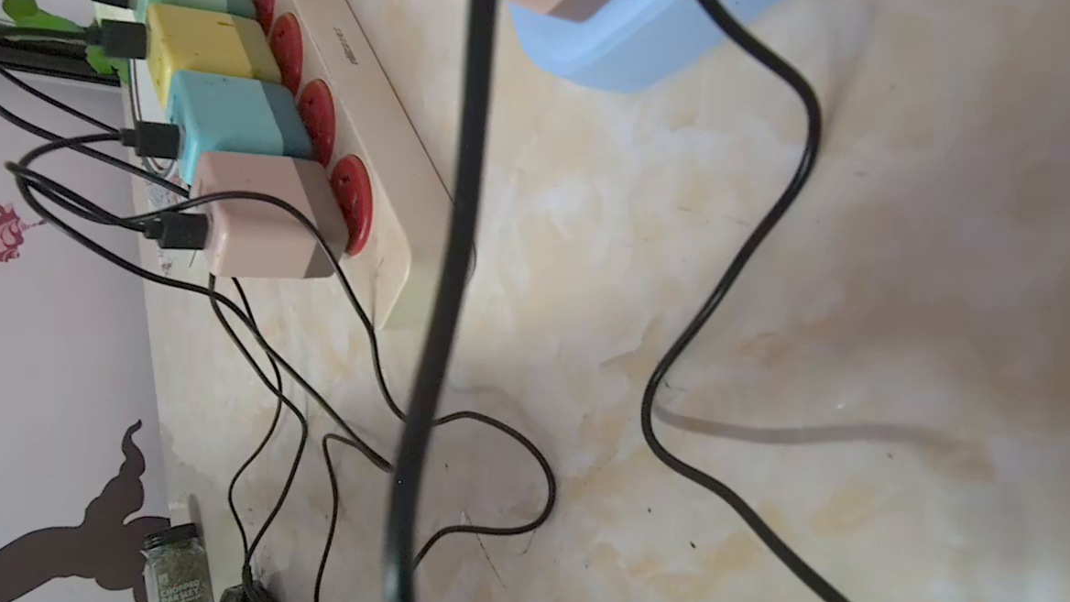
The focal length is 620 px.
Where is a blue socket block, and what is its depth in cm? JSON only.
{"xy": [230, 114], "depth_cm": 24.1}
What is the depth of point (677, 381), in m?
0.177
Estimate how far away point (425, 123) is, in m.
0.260
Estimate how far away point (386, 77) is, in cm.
28.0
